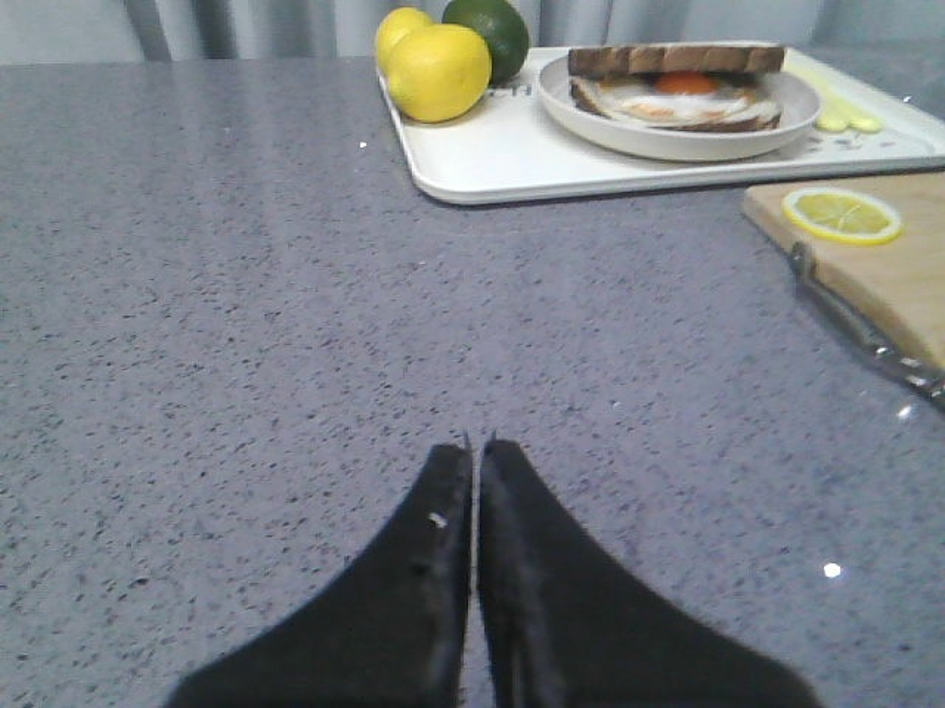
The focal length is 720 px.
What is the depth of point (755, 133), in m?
0.45
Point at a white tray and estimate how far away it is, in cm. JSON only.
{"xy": [499, 154], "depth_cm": 48.3}
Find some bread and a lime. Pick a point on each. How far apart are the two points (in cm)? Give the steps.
Bread: at (592, 62), depth ≈ 51.1 cm
Lime: at (504, 28), depth ≈ 55.7 cm
Difference across the image ≈ 7.4 cm
Depth difference = 55.7 − 51.1 = 4.6 cm
Distance = √(difference across the image² + depth difference²) = √(7.4² + 4.6²) = 8.7 cm
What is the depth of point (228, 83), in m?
0.59
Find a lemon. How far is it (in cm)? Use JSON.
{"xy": [829, 213], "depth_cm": 38.6}
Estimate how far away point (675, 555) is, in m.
0.23
